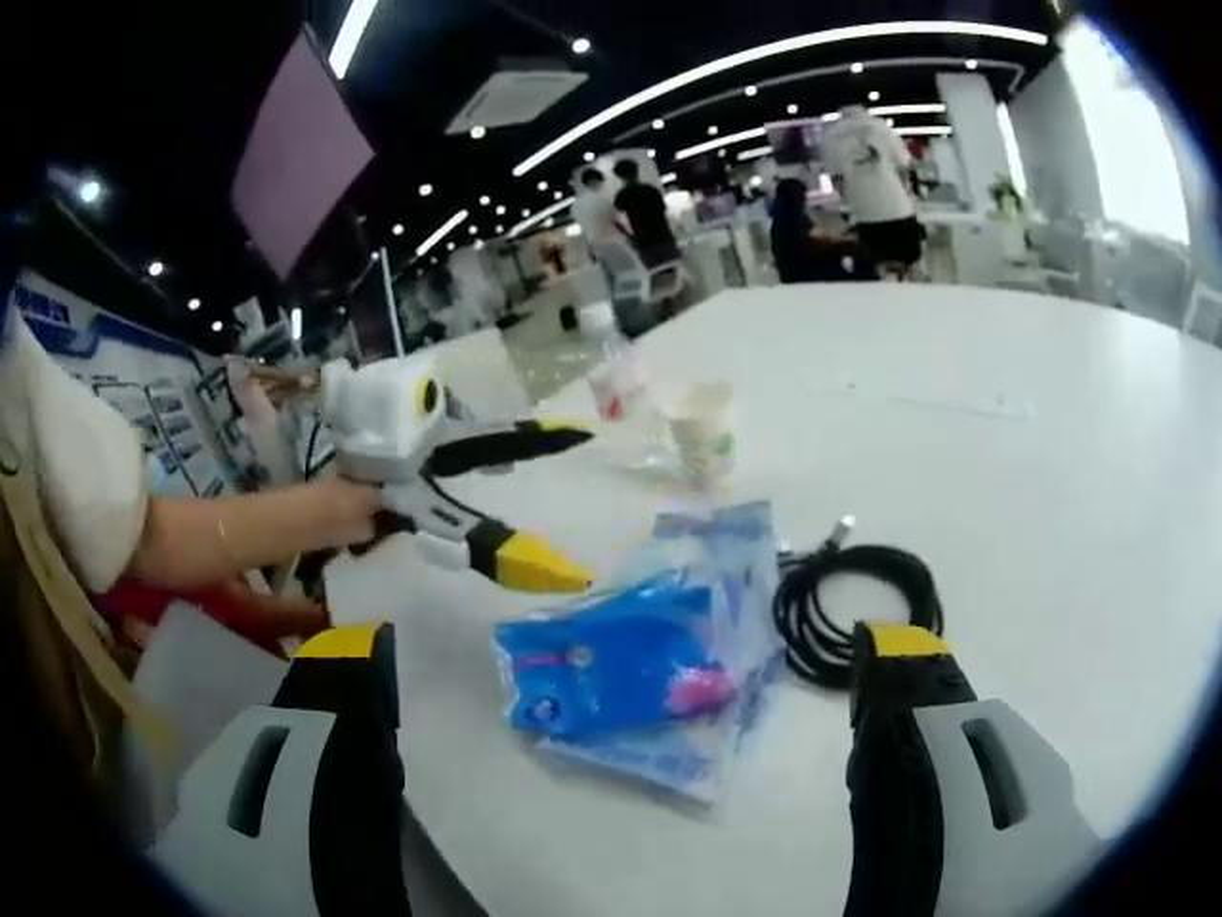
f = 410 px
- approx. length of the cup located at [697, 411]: 9.5 centimetres
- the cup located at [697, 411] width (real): 5.4 centimetres
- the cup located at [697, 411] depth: 35.7 centimetres
